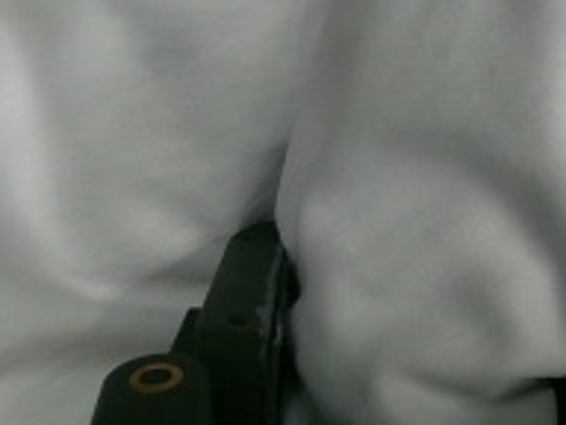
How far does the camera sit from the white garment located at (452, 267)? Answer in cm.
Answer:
7.6
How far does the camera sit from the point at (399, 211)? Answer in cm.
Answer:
7.9
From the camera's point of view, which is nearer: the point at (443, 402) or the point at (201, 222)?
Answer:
point at (443, 402)
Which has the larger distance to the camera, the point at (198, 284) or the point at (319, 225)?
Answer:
point at (198, 284)
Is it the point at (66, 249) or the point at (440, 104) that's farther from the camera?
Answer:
point at (66, 249)
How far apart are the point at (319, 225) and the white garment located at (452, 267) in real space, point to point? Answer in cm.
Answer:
1.8
